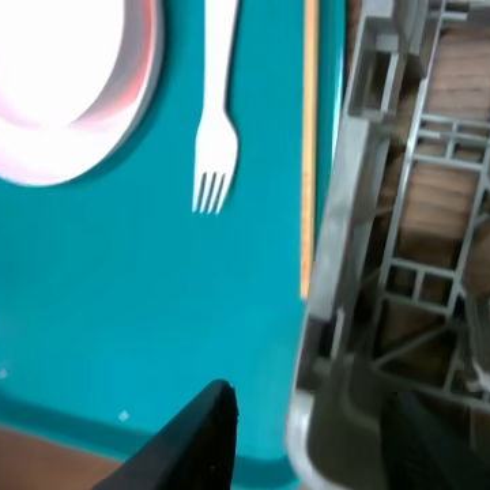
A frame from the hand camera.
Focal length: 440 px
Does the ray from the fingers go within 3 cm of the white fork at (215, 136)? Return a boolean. False
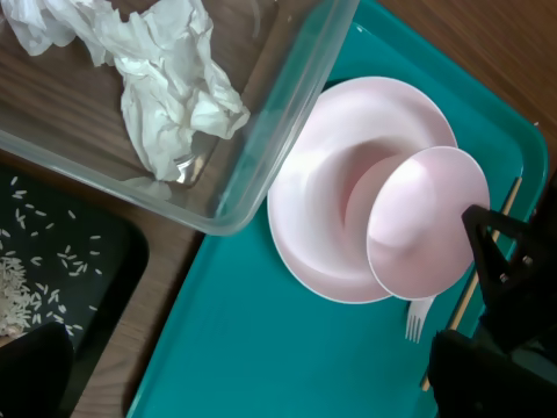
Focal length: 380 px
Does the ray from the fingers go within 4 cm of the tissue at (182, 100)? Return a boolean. False
